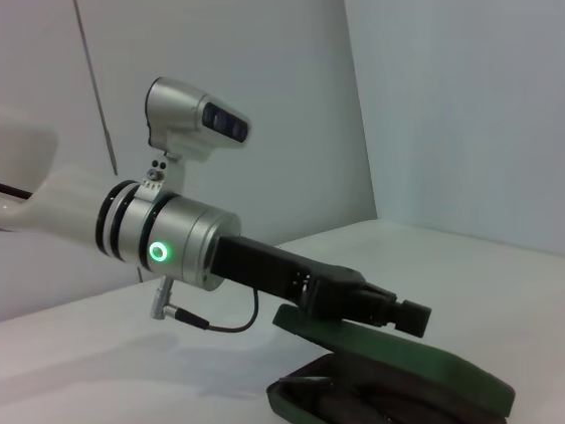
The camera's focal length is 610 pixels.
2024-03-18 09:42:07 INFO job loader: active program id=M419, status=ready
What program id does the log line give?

M419

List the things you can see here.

Robot arm, mounted camera, black gripper, cable, green case, white table, pale walls

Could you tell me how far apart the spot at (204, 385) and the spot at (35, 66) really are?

42.6 cm

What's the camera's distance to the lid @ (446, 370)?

33.3 cm

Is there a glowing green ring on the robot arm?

Yes, there is.

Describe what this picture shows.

A silver and white robot arm with a camera mounted on it and a black gripper reaches over a partly open dark green case on a white surface.

